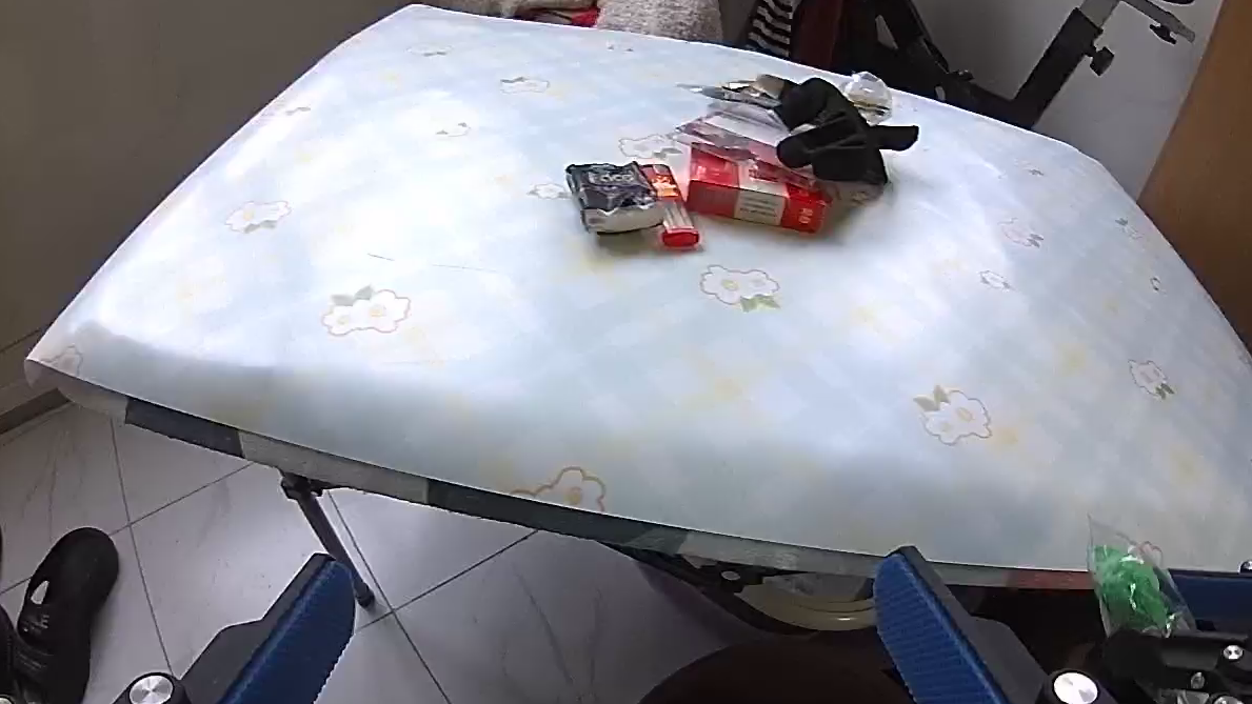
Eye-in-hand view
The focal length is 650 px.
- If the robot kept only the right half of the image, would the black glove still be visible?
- yes
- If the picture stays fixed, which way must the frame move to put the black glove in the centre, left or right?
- right
